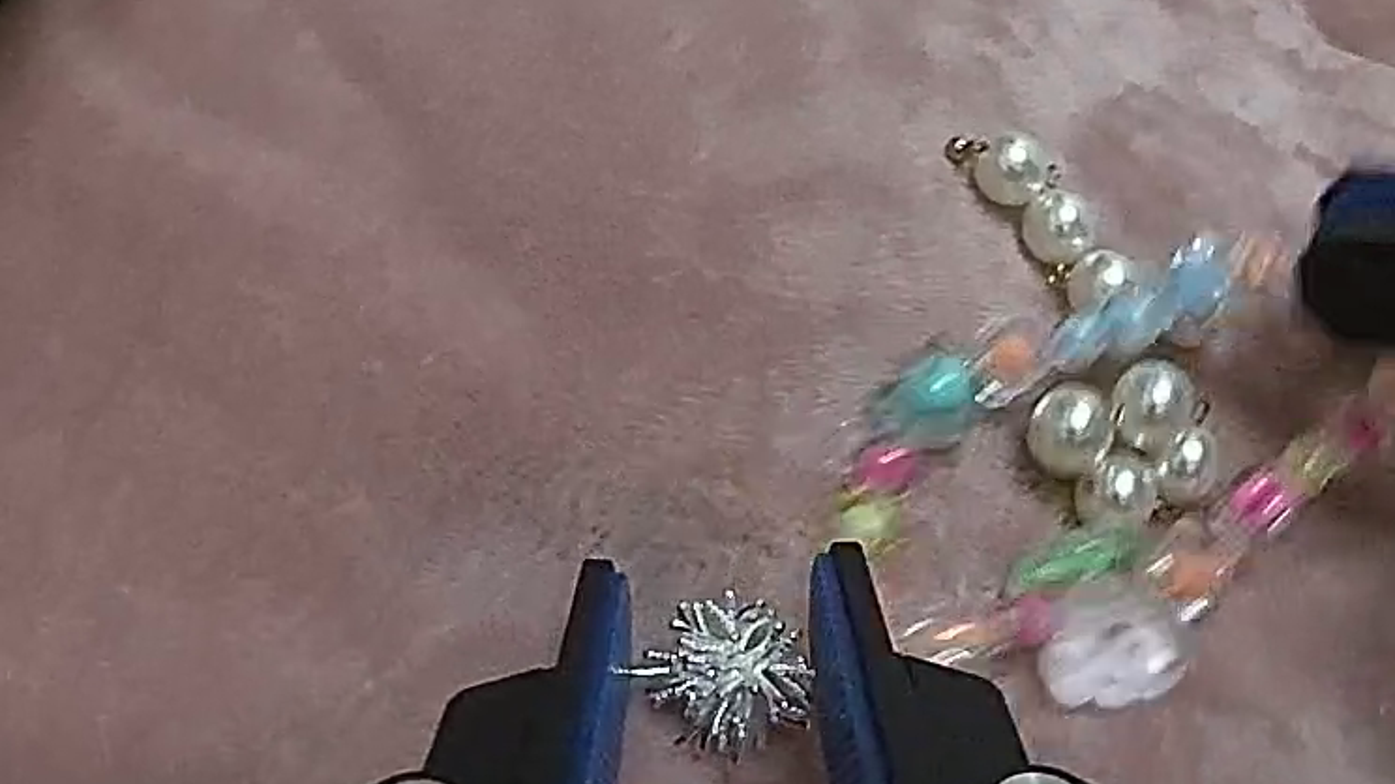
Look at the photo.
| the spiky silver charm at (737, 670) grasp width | 1.6cm. |
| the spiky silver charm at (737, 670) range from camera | 12.5cm. |
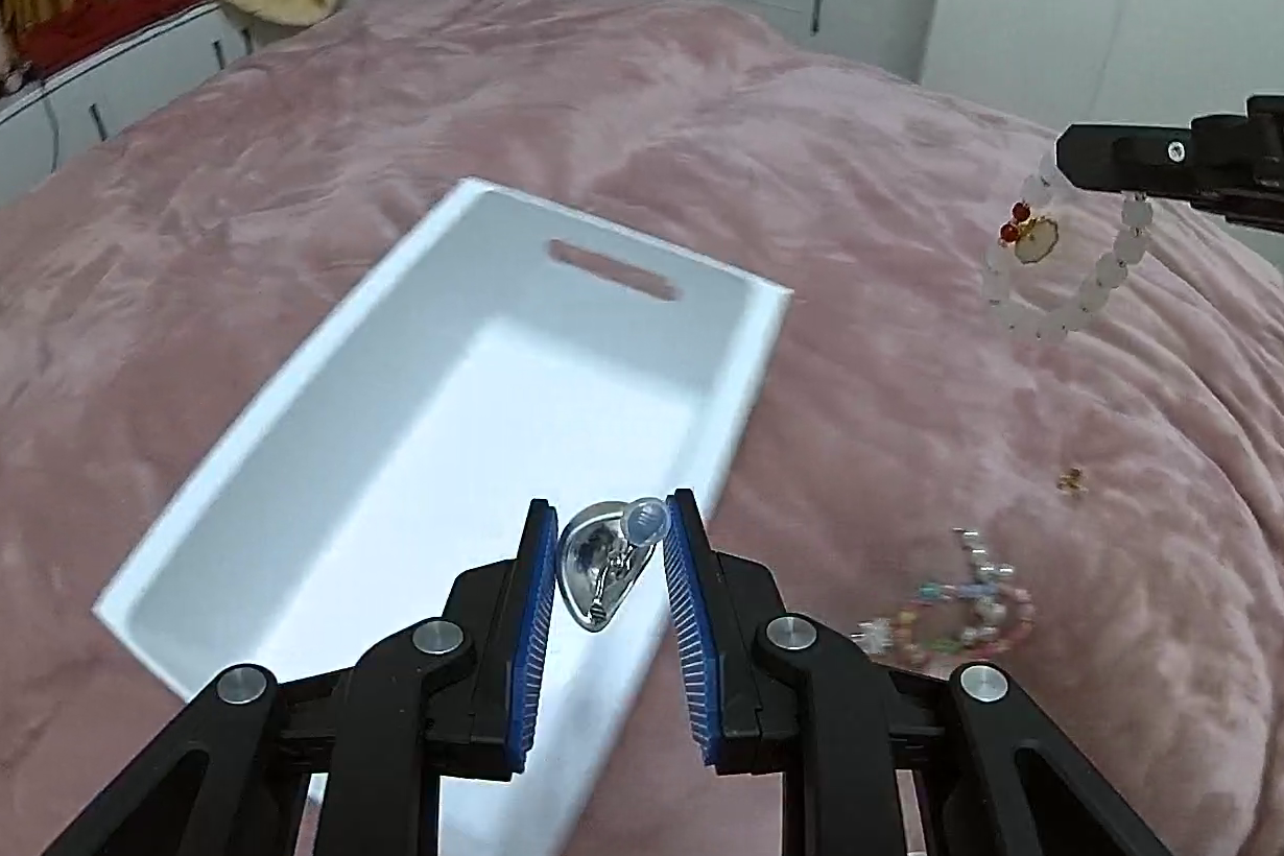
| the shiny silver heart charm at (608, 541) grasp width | 1.8cm. |
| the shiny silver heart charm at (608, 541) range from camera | 12.5cm. |
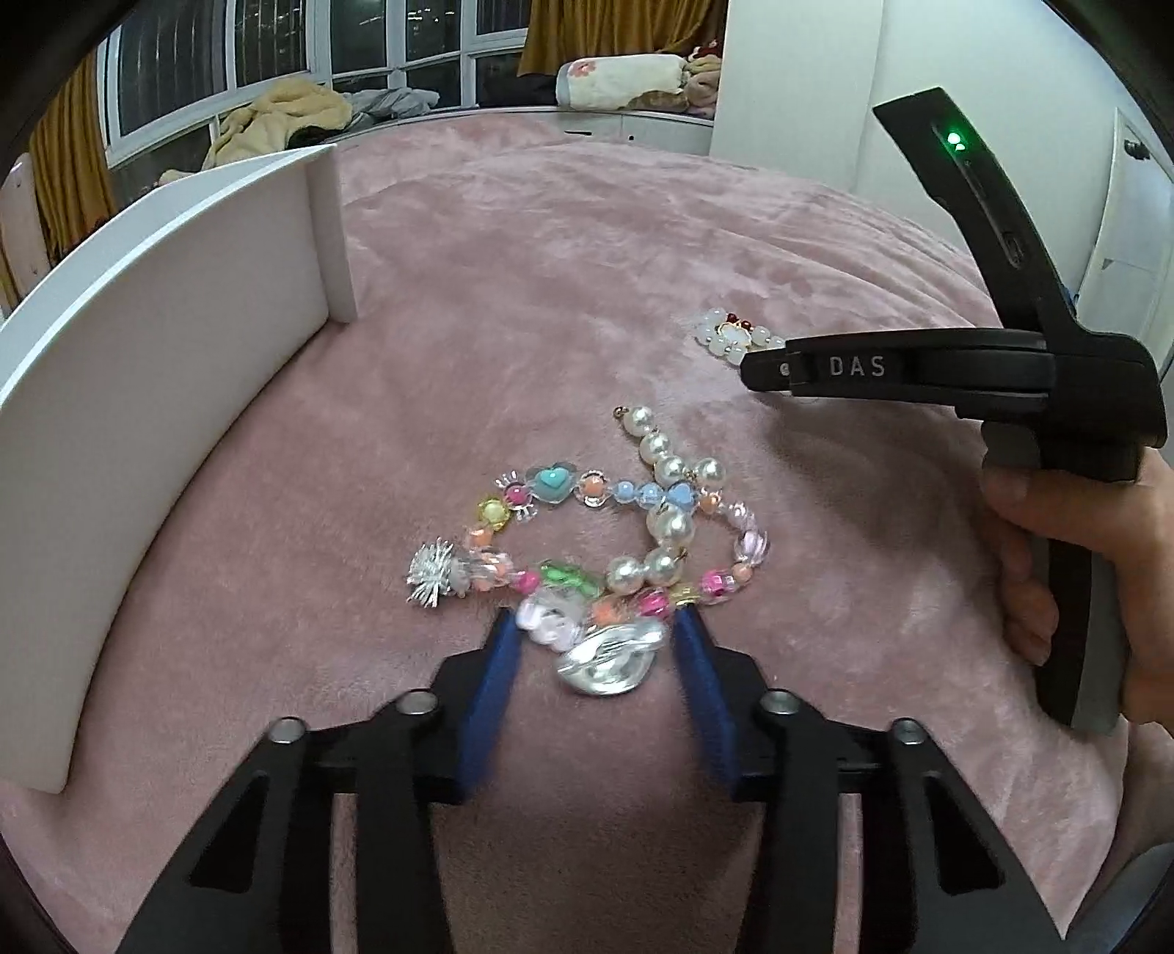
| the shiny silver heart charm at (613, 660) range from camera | 11.0cm. |
